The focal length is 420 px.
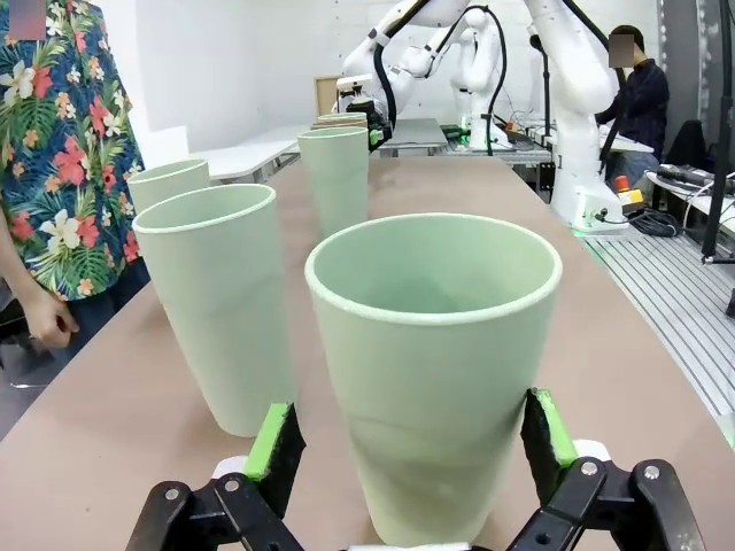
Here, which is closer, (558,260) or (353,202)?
(558,260)

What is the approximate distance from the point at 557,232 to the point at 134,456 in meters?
0.59

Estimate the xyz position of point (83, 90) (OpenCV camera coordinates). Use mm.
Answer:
(-558, -377, 617)

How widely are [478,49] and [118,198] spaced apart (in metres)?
1.96

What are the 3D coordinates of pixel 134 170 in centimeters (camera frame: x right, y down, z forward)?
(-51.6, -24.8, 79.9)

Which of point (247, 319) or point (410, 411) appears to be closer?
point (410, 411)

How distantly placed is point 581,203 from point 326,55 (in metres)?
3.23

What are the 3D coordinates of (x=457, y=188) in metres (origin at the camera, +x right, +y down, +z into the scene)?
(0.175, -0.186, 0.798)

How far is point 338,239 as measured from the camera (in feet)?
0.53

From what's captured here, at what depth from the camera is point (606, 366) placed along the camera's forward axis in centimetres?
31.3

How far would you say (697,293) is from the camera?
2.104 feet

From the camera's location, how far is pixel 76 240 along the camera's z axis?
658 millimetres

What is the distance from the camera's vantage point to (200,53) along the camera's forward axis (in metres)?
2.22

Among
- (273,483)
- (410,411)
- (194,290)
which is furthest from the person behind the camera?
(194,290)

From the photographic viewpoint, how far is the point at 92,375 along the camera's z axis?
345mm

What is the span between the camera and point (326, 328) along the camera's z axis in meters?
0.13

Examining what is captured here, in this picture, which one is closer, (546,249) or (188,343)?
(546,249)

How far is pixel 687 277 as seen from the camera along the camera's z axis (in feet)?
2.30

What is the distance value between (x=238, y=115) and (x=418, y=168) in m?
2.45

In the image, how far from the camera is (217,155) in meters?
1.57

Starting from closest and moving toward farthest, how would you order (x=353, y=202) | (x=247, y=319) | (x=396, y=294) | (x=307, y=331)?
(x=396, y=294) < (x=247, y=319) < (x=307, y=331) < (x=353, y=202)

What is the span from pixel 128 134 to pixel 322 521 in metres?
0.88

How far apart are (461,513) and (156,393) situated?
11.00 inches
